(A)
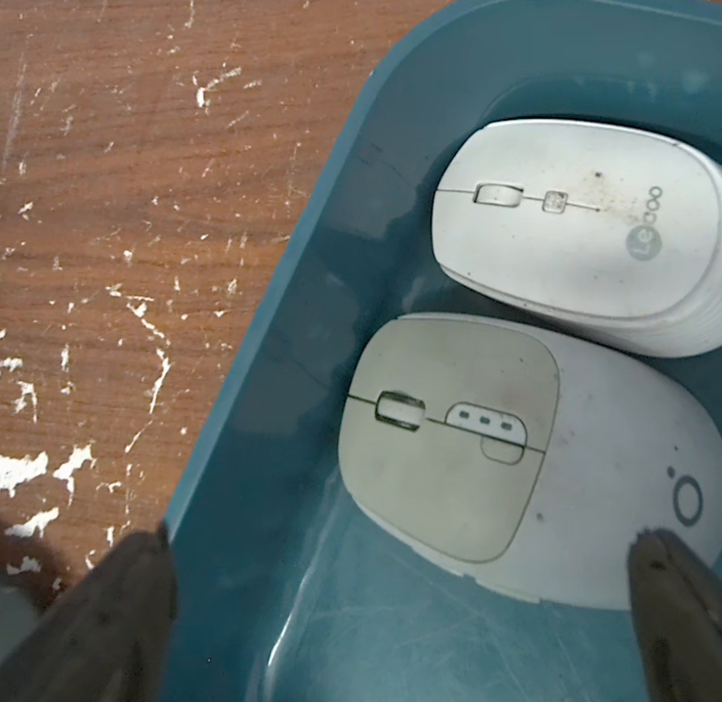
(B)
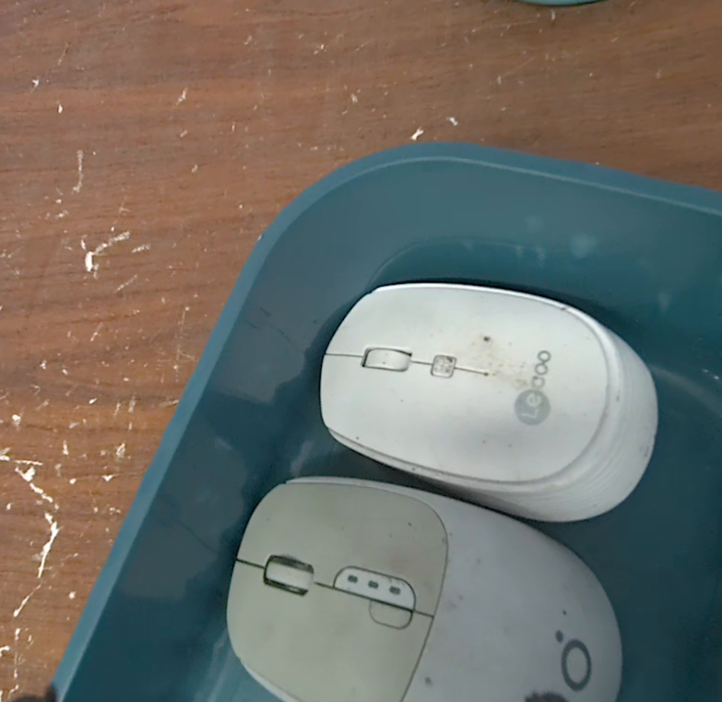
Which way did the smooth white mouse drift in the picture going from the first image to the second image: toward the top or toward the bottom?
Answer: Toward the bottom
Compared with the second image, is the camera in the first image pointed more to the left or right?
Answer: Left
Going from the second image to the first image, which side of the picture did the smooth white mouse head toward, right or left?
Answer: Right
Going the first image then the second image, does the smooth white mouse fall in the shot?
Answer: Yes
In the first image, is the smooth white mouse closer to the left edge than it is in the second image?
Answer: No
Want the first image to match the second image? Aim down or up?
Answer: Up
